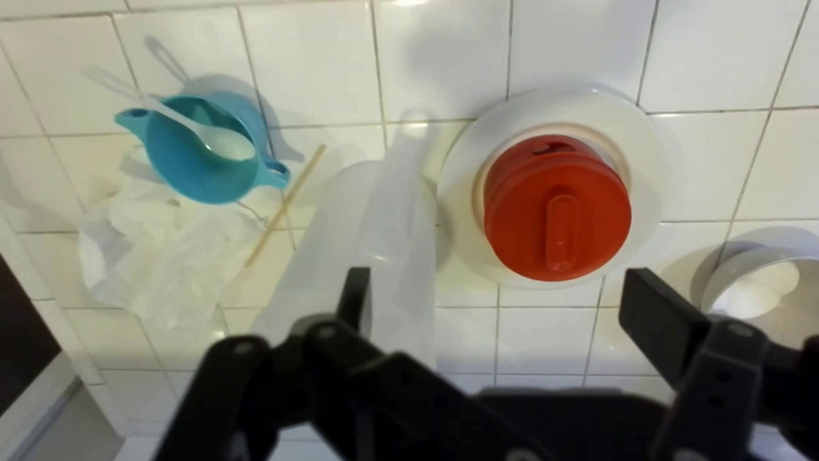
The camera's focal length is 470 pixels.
- Need the closer of the red lid seen at (x=555, y=194) and the blue cup seen at (x=214, y=180) to the camera.
- the red lid
- To grasp the red lid seen at (x=555, y=194), what opening width is needed? In inches, please.
- around 4.4 in
- Please tell me the depth of the thin stick seen at (x=322, y=148) as seen from the camera. In inches, please.
- around 17.9 in
